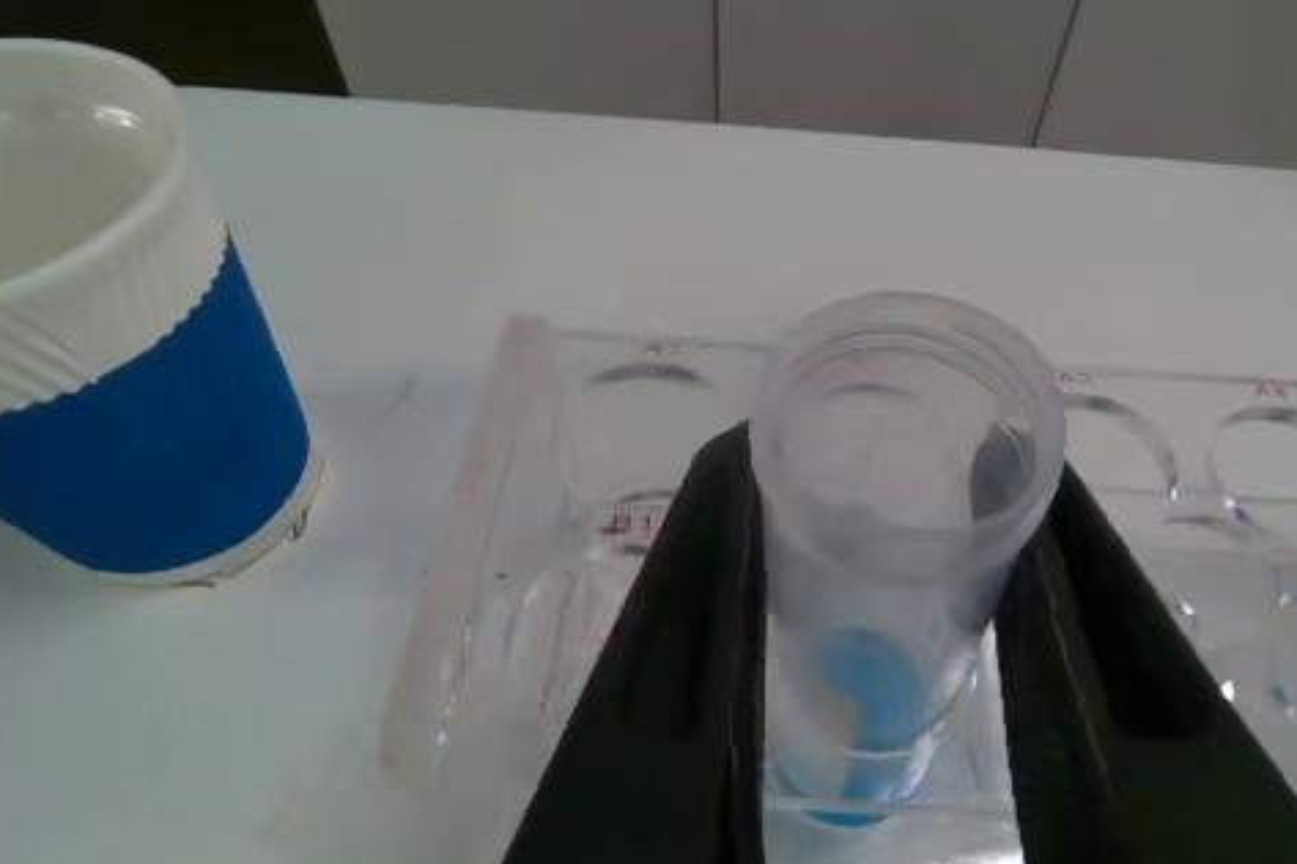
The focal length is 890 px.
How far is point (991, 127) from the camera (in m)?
1.093
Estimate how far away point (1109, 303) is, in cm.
25.8
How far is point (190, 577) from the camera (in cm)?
19.3
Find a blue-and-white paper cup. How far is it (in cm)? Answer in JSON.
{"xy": [116, 426], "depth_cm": 15.1}
